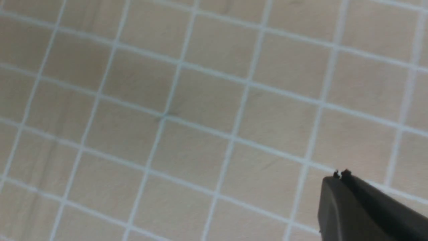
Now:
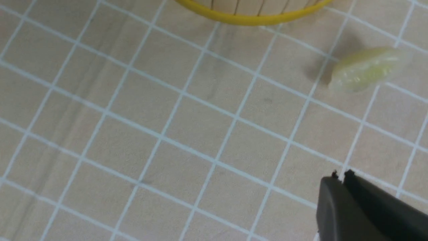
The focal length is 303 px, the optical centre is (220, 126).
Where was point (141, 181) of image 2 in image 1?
[163, 116]
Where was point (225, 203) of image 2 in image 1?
[263, 129]
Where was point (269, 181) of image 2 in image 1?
[314, 97]
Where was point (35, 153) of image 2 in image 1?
[46, 99]
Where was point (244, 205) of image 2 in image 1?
[287, 129]
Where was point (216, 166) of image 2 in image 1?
[247, 87]
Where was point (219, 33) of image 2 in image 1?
out of view
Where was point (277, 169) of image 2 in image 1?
[323, 81]
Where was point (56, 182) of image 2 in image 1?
[71, 128]
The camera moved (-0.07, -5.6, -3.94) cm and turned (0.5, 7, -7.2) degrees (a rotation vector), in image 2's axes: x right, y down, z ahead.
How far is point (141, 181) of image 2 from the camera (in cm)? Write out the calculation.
Match in image 1: (163, 116)
Lens distortion: small
With the camera's turn undone = (163, 116) rotated by (-0.5, -7, 7.2) degrees = (125, 109)
Disparity in y = 109 - 181 = -72 px
Pixels from centre = 109 - 126 = -17 px
Depth = (focal length * move down - pixels from centre * move ahead) / disparity = (303 * (-5.6) - (-17) * (-3.94)) / (-72) = (-1696.8 - 66.98) / (-72) = -1763.78 / (-72) = 24.5 cm
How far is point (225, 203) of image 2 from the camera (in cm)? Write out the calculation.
Match in image 1: (263, 129)
Lens distortion: small
With the camera's turn undone = (263, 129) rotated by (-0.5, -7, 7.2) degrees = (225, 135)
Disparity in y = 135 - 203 = -68 px
Pixels from centre = 135 - 126 = 9 px
Depth = (focal length * move down - pixels from centre * move ahead) / disparity = (303 * (-5.6) - 9 * (-3.94)) / (-68) = (-1696.8 - (-35.46)) / (-68) = -1661.34 / (-68) = 24.4 cm
